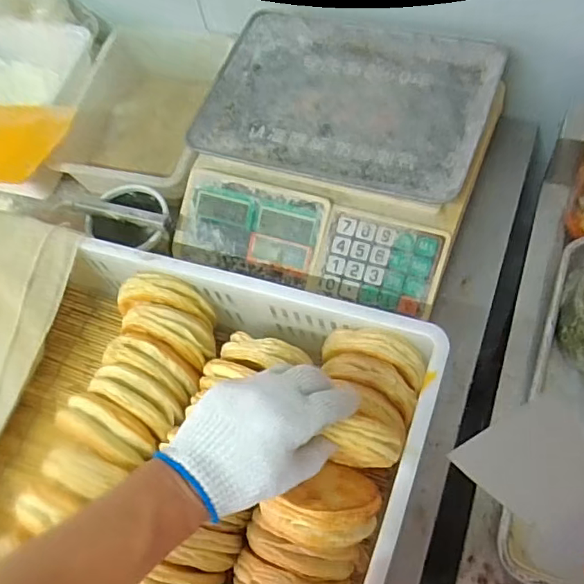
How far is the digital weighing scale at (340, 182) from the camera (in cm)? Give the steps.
Edges: (195, 116), (474, 189)
Physical span: about 36.0 cm
Span in pixels = sqrt((474 - 195)^2 + (189 - 116)^2) = 288 px
Focal length: about 550 px
Depth = focal length * physical span / span in pixels = 550 * 36.0 / 288 = 68.8 cm
